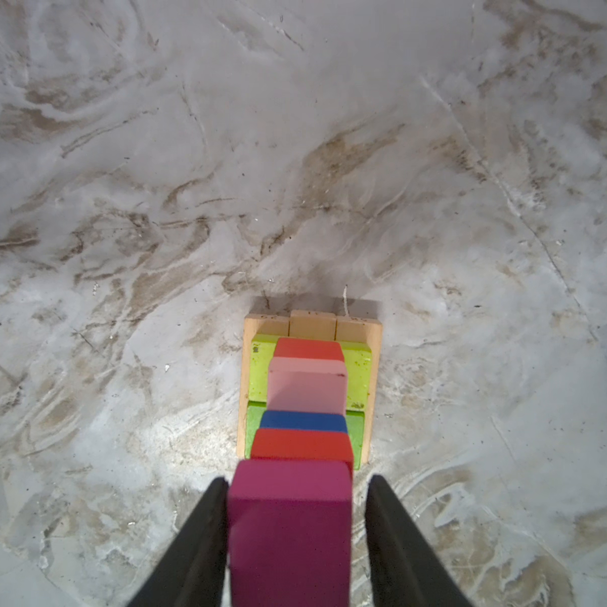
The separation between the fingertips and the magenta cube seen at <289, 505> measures 1.5 centimetres.
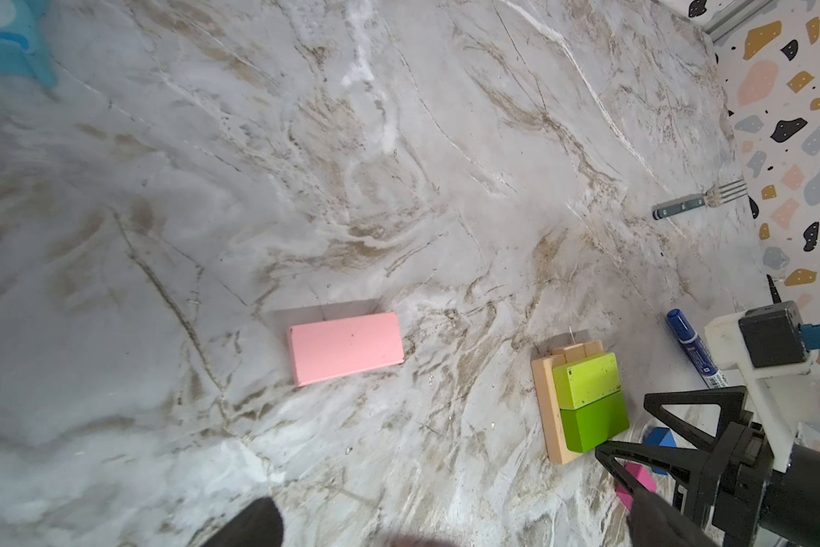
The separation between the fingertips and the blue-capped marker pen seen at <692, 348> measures 40.4 centimetres.
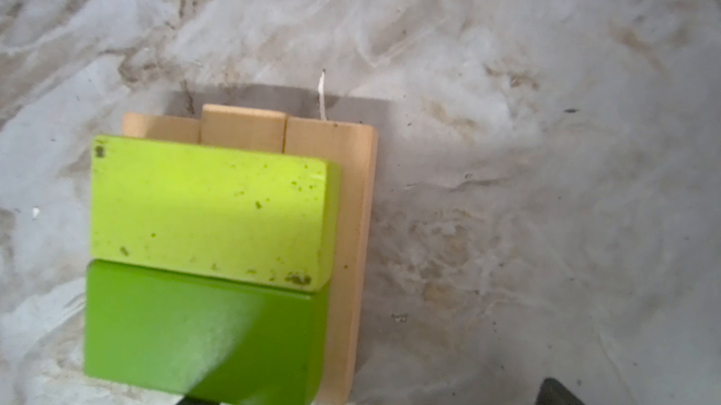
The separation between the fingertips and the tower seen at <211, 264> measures 5.6 centimetres.
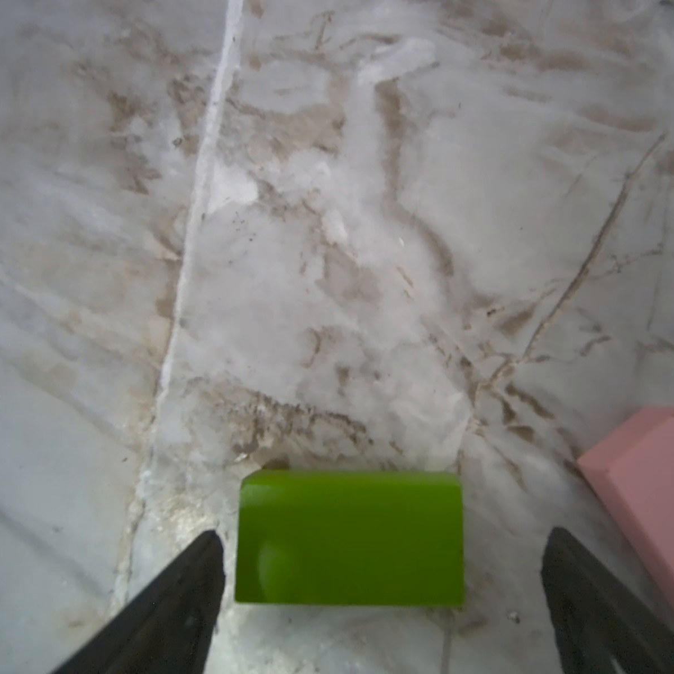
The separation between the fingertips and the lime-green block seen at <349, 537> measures 0.9 centimetres.
